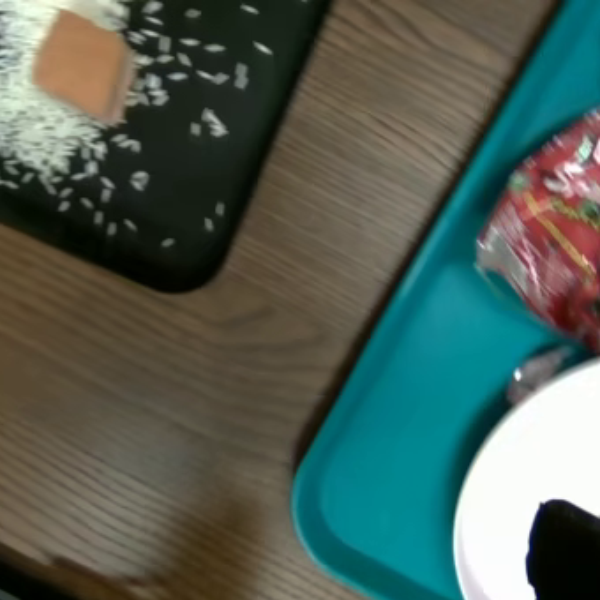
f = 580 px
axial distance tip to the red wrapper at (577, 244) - 18 cm
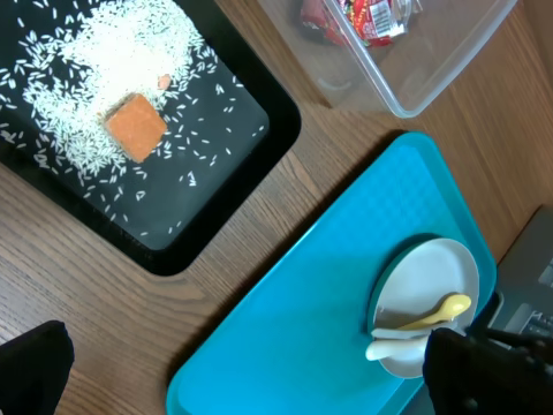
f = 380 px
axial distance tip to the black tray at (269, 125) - 28 cm
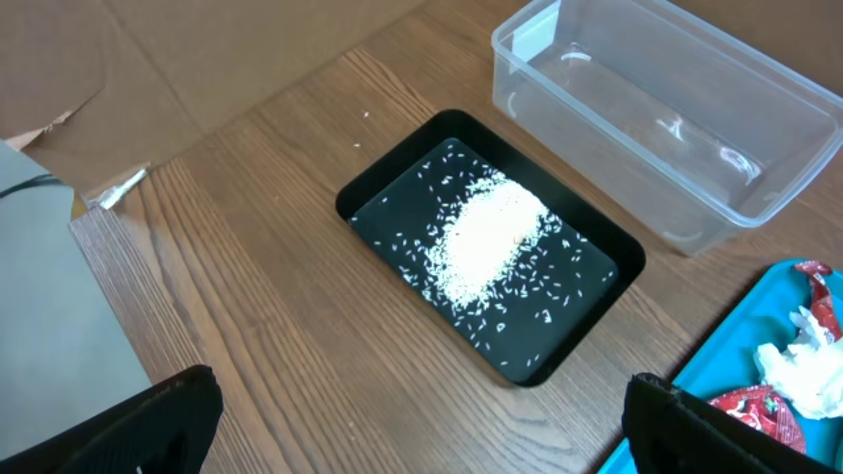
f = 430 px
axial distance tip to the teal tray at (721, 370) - 22 cm
